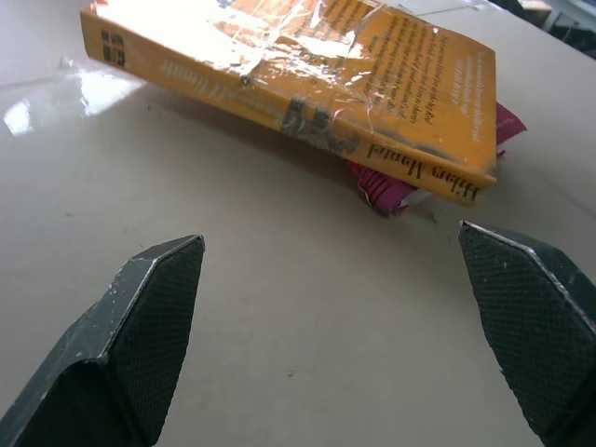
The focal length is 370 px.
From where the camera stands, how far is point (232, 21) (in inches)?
7.99

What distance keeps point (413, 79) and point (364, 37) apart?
4.3cm

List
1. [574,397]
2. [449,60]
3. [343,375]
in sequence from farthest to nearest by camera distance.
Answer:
[449,60], [343,375], [574,397]

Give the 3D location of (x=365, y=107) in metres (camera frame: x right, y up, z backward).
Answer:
(0.035, 0.060, -0.188)

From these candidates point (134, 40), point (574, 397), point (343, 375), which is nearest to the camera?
point (574, 397)

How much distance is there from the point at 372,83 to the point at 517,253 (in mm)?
152

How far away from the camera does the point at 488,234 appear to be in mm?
88

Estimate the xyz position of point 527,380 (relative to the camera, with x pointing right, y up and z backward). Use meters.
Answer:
(0.046, -0.031, -0.072)

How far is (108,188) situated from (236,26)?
11.4 cm

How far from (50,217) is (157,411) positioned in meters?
0.107

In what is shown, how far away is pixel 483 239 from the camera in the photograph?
0.292 ft

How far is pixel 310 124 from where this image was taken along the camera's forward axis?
17.9 centimetres

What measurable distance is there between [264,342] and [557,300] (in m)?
0.097

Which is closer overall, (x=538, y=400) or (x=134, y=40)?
(x=538, y=400)

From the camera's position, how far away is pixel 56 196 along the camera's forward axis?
149 mm

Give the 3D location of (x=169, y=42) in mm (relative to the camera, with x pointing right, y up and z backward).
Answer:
(-63, 89, -177)

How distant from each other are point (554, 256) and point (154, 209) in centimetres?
14.2

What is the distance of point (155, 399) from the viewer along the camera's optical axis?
69 millimetres

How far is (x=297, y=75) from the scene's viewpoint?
0.189m

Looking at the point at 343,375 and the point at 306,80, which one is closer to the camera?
the point at 343,375

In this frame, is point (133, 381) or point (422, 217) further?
point (422, 217)

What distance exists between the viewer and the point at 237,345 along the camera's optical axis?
132 millimetres

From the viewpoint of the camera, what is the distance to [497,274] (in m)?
0.083
